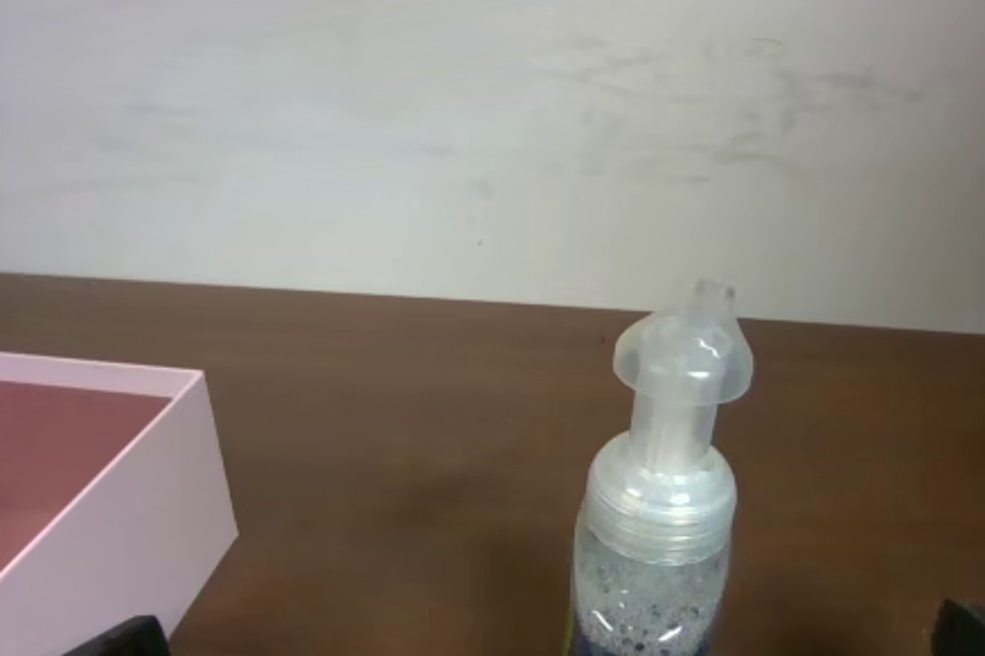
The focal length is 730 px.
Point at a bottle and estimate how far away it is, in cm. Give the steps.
Pixel: (652, 528)
Edges: (575, 530), (730, 549)
Size in the image = √((730 - 575)² + (549 - 530)²) = 156 px
Actual size ≈ 4.1 cm
Distance = focal length × actual size / size in the image = 730 × 4.1 / 156 = 19.2 cm
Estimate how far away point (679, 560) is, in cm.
18.8
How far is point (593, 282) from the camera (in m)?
0.620
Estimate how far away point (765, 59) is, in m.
0.526
